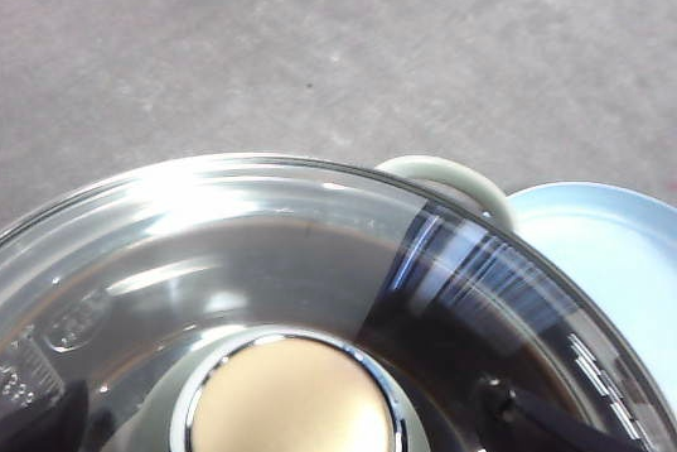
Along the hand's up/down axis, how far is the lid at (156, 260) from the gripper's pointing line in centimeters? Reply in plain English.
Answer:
In the gripper frame, the vertical correction needed to align with the lid at (156, 260) is 0.7 cm up.
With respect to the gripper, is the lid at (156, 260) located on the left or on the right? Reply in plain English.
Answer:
Compared with the jaws, the lid at (156, 260) is off to the left.
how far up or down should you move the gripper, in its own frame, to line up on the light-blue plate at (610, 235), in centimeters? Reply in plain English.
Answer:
For the arm to point straight at the light-blue plate at (610, 235), its up/down shift in the gripper's own frame is 3.4 cm down.
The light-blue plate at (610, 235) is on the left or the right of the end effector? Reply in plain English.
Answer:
The lateral correction needed for the light-blue plate is to the right.
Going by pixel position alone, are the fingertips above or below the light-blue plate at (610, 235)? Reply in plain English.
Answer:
In the frame, the fingertips are below the light-blue plate at (610, 235).
